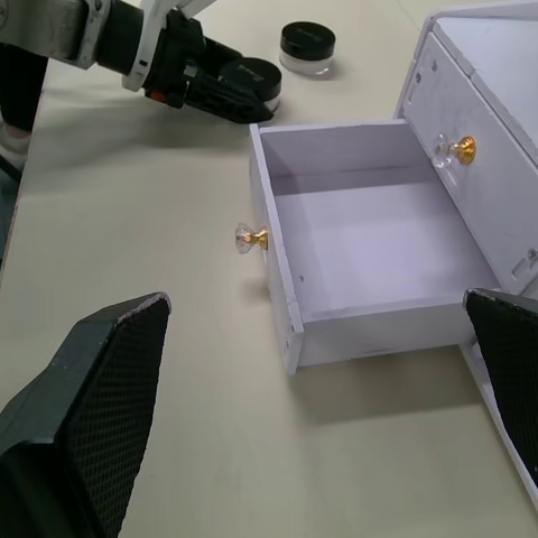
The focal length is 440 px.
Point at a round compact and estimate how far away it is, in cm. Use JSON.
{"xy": [307, 42], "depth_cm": 42.0}
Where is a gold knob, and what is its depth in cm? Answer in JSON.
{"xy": [248, 238], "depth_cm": 25.3}
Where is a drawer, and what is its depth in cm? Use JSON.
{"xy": [517, 218], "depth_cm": 19.6}
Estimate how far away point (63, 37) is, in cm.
30.5
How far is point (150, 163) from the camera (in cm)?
32.6
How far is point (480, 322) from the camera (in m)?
0.099
